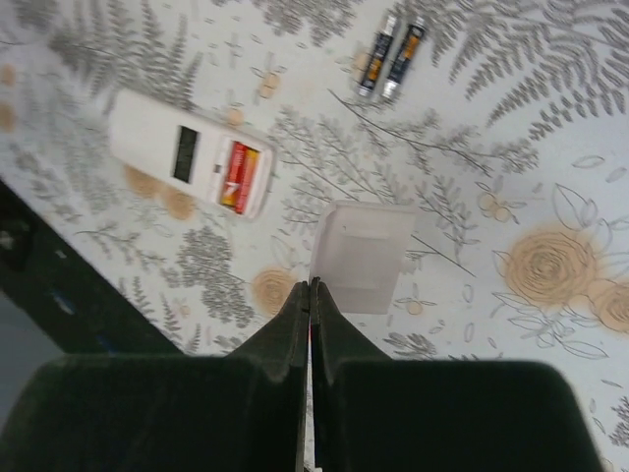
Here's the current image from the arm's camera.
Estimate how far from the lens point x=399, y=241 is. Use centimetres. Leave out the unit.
14.0
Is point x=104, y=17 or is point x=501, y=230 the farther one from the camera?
point x=104, y=17
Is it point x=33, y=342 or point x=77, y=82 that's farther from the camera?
point x=33, y=342
